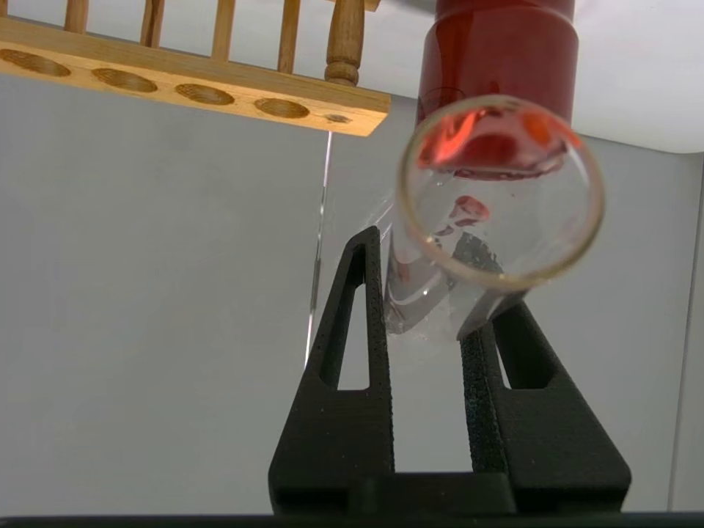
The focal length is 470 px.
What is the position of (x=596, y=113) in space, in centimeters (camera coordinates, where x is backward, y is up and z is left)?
(-39.8, 13.1, -21.3)

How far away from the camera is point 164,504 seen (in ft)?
1.328

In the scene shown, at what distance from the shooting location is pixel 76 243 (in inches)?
14.71

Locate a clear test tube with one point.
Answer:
(501, 191)

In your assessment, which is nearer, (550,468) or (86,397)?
(550,468)

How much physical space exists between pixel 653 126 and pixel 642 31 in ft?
0.616

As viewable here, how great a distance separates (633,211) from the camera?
0.485m

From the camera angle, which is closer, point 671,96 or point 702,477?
point 671,96

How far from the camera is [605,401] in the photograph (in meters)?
0.491

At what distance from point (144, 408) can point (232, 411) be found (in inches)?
2.77

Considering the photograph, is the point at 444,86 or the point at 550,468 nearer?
the point at 550,468

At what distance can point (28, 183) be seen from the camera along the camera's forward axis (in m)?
0.363

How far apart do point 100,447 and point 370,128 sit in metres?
0.349

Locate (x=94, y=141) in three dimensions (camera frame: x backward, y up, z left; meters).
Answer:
(-0.370, 0.093, 0.196)

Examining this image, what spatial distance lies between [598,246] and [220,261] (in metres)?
0.375

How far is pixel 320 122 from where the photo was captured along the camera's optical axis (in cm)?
20.7

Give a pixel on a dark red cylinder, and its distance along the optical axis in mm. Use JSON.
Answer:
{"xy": [501, 52], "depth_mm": 207}

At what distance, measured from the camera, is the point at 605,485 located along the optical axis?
6.4cm

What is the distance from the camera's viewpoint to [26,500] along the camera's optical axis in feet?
1.259
